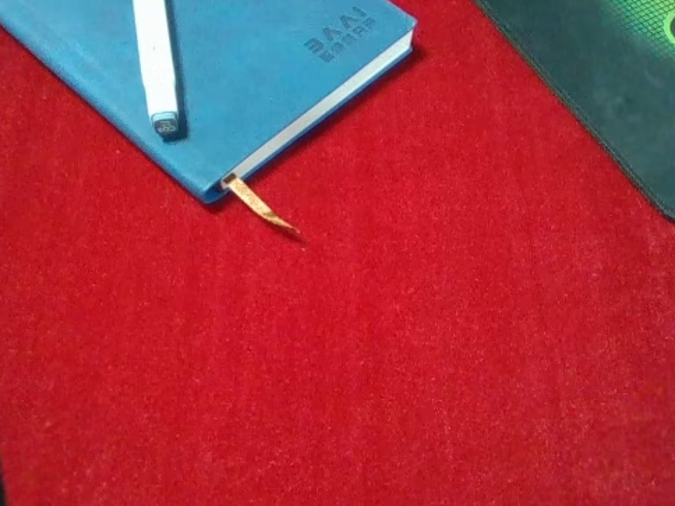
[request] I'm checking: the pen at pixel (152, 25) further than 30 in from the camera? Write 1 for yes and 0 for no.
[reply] 0
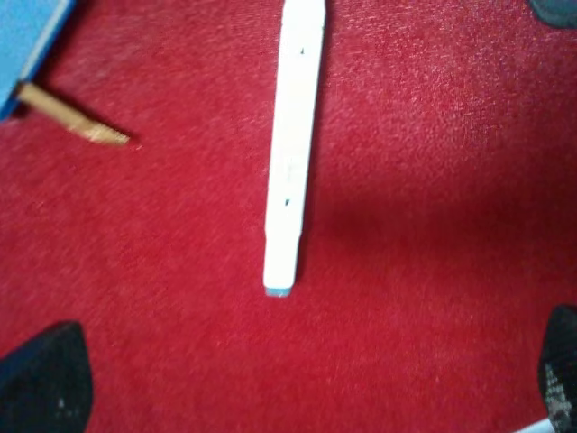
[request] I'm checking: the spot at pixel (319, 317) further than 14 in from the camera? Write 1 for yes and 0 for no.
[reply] 0
